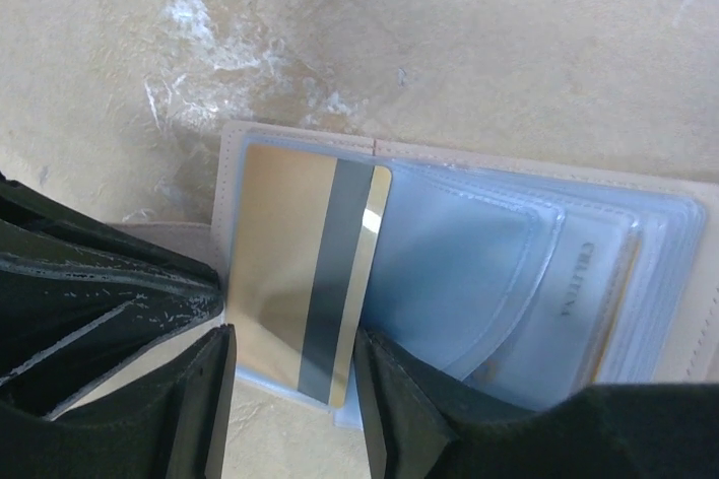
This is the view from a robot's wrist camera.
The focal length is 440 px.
| the gold card major axis length (cm) | 8.6 |
| the beige card holder camera distance (cm) | 12.4 |
